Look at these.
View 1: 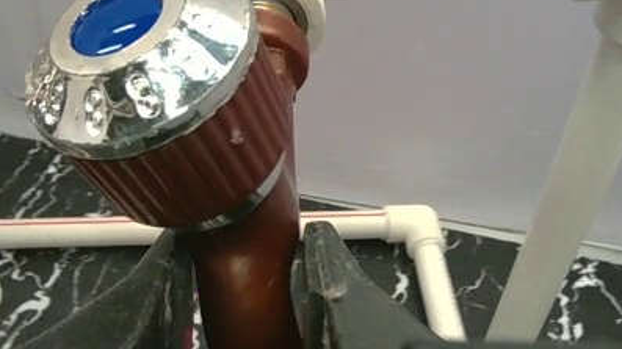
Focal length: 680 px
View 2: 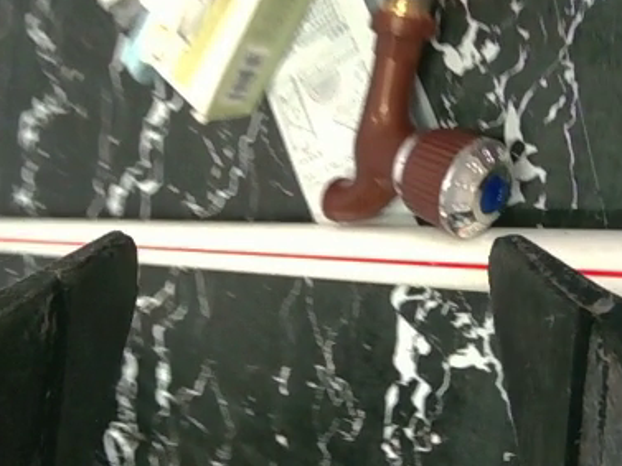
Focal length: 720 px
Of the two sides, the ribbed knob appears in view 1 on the left.
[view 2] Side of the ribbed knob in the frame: right.
